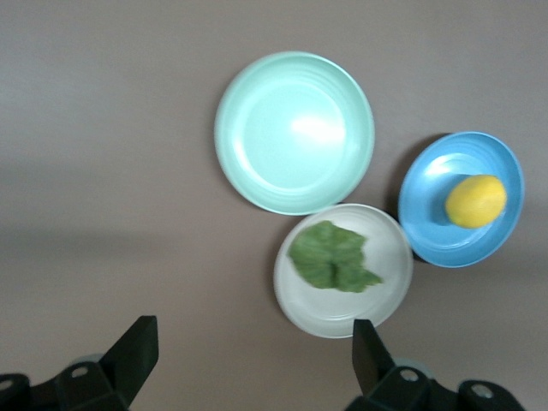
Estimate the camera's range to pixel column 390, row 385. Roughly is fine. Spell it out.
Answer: One hundred one millimetres.
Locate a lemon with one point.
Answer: column 475, row 201
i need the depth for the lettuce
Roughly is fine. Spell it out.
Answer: Four hundred forty-nine millimetres.
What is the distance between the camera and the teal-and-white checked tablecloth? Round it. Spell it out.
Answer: Teal-and-white checked tablecloth not found.
